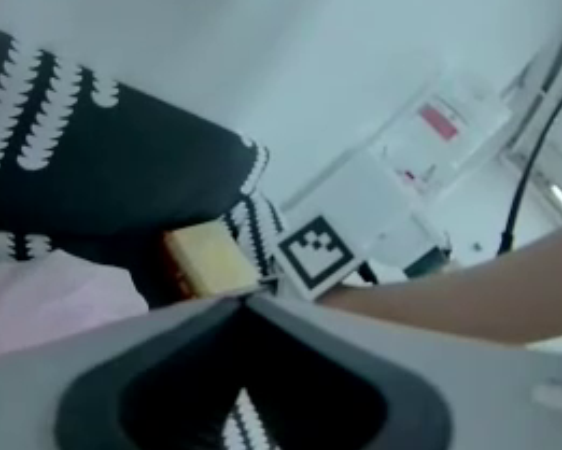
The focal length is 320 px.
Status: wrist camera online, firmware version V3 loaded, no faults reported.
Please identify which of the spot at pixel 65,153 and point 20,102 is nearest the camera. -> point 20,102
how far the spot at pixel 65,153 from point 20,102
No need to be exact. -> ~11 cm
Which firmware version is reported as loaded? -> V3
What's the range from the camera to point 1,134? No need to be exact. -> ~35 cm
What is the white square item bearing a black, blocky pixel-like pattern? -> A fiducial marker tag
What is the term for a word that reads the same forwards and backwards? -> A palindrome
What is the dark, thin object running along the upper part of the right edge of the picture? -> A black cable
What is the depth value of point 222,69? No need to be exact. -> ~58 cm
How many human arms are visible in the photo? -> There is one human arm visible.
